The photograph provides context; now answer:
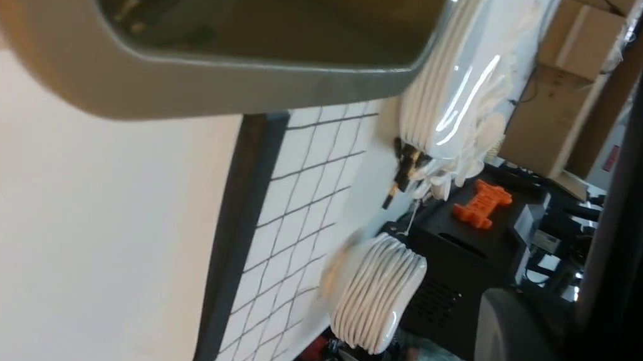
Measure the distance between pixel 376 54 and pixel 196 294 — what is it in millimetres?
176

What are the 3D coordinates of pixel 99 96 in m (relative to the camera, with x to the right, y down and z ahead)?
(-0.037, -0.014, 0.097)

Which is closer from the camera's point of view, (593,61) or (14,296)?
(14,296)

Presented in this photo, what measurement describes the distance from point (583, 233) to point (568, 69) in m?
0.393

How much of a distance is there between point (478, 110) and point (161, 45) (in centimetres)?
71.6

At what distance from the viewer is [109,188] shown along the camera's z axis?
0.765ft

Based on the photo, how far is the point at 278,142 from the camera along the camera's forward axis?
306mm

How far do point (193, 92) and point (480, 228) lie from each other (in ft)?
2.766

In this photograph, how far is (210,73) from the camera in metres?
0.122

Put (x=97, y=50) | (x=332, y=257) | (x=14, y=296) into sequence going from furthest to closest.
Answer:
(x=332, y=257)
(x=14, y=296)
(x=97, y=50)

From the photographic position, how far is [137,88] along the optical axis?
0.104 m

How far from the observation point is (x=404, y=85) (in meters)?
0.258

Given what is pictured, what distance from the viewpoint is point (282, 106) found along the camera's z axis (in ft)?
0.523

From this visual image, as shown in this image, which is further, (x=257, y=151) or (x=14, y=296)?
(x=257, y=151)

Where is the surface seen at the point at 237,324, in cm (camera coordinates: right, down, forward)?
(-6.8, 11.7, 46.2)

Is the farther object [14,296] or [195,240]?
[195,240]

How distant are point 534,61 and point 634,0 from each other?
0.240 meters

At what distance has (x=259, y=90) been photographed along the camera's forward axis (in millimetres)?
144

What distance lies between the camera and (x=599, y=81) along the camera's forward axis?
1.330m

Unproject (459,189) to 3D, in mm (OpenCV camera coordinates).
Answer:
(255, 16, 1041)

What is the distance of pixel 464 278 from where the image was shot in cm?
79.5

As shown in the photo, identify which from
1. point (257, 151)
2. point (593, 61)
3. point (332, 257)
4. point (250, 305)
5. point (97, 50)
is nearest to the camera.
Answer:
point (97, 50)

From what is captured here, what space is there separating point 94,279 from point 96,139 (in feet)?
0.237
